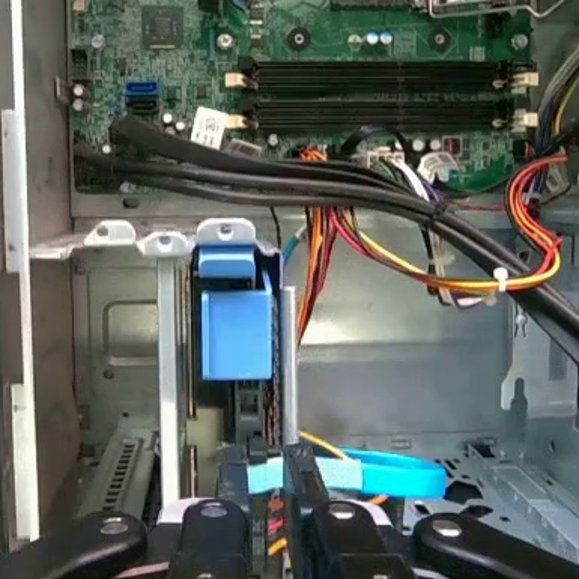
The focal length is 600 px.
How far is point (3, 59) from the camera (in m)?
0.161
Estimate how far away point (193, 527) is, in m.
0.104
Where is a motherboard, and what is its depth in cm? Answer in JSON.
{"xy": [349, 3], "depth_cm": 31.0}
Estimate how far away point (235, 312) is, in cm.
17.8
